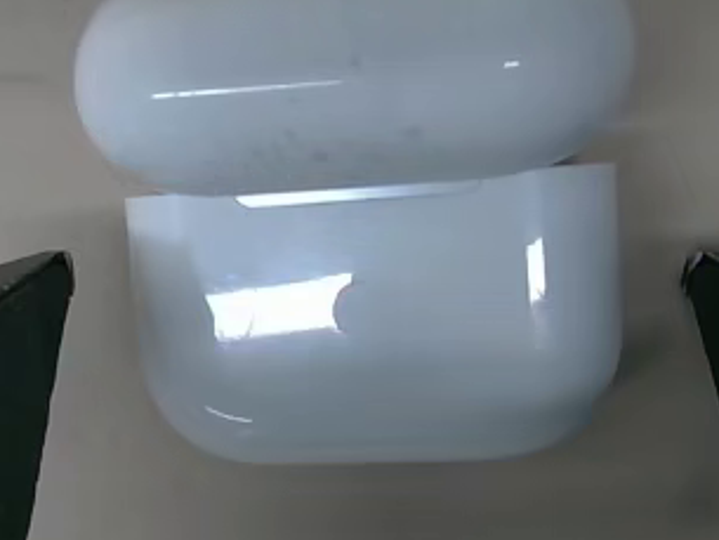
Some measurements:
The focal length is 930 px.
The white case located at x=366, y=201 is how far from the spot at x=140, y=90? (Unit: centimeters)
Somewhere around 2.3 cm.

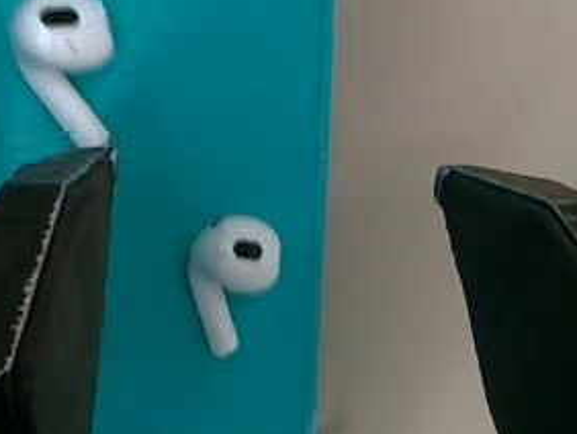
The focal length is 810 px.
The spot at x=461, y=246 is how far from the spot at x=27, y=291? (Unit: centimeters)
Somewhere around 5.4 cm.

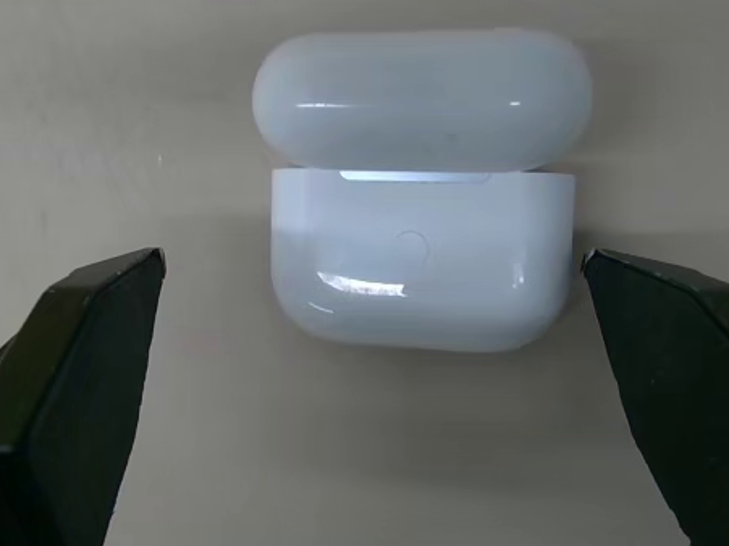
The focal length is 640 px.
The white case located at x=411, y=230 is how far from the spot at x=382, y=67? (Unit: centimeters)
Somewhere around 2.5 cm.

